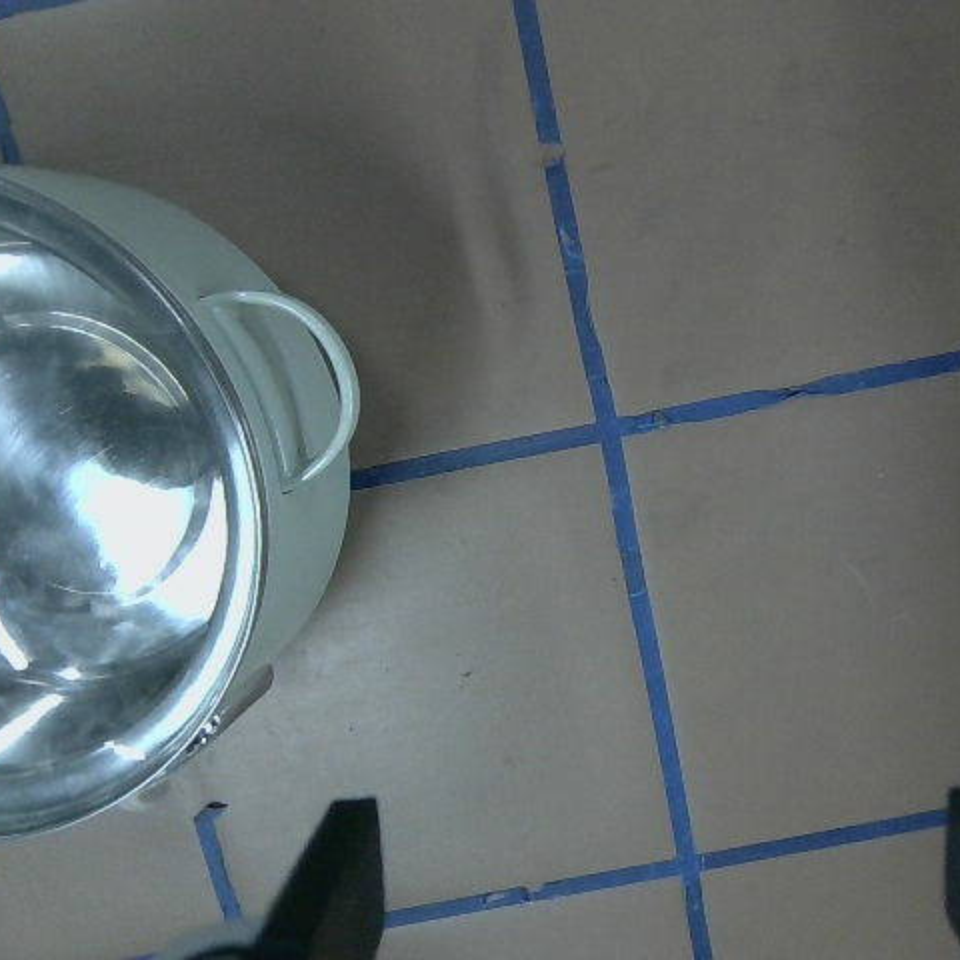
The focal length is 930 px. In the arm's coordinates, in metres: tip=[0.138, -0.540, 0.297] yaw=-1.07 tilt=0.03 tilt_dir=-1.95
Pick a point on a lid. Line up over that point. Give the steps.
Lid: at (101, 491)
Spot straight below the gripper: (604, 518)
Gap right in the image ~ -0.225 m
Gap up in the image ~ 0.024 m
Image right, in the arm's axes = (cos(yaw), sin(yaw)) = (cos(-1.07), sin(-1.07)) = (0.480, -0.877)
Image up, in the arm's axes = (-sin(yaw), cos(yaw)) = (0.877, 0.480)
Move = gap right * image right + gap up * image up = -0.225 * (0.480, -0.877) + 0.024 * (0.877, 0.480) = (-0.087, 0.209) m
Target = tip + move = (0.138, -0.540) + (-0.087, 0.209) = (0.051, -0.331) m
Length of the move = sqrt((-0.087)**2 + 0.209**2) = 0.226 m
Lined up to begin with (within 0.02 m)? 0.226 >= 0.02, so no
